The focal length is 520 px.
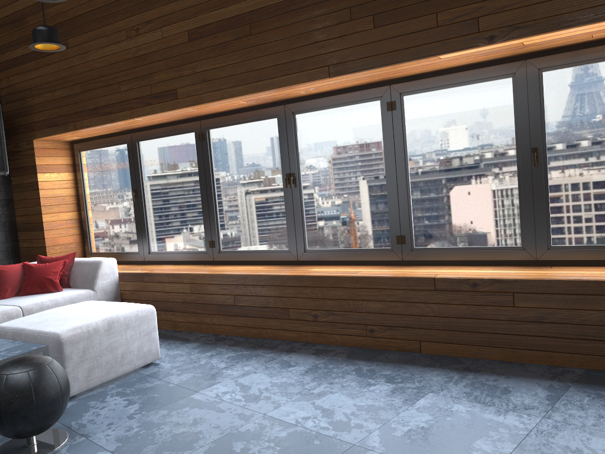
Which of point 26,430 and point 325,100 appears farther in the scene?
point 325,100

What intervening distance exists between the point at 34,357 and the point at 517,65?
340 cm

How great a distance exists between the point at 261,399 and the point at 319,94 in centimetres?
246

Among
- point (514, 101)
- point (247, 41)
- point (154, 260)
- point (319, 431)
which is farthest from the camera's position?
point (154, 260)

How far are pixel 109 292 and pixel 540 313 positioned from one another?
3.73 m

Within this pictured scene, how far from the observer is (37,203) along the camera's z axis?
568cm

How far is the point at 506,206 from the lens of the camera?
3.65m

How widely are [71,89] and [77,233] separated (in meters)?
1.68

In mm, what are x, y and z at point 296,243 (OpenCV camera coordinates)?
(-49, 151, 4556)

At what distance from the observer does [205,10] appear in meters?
4.24

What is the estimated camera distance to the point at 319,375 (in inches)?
131

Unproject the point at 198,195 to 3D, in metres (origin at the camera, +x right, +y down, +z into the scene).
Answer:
(-1.02, -0.30, 5.11)

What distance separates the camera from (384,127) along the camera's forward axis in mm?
4030

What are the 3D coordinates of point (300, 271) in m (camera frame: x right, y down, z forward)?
(-0.02, 0.37, 4.20)

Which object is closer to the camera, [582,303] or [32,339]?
[582,303]

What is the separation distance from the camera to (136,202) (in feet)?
18.2

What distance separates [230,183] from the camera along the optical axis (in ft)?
16.0

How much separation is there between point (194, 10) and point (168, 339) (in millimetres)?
2765

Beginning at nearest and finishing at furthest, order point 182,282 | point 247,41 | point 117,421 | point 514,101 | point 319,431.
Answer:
point 319,431 < point 117,421 < point 514,101 < point 247,41 < point 182,282

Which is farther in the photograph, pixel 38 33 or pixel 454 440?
pixel 38 33

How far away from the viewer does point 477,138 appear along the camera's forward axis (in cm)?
371

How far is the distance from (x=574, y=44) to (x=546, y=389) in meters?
2.13

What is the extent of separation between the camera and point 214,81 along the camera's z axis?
426 centimetres
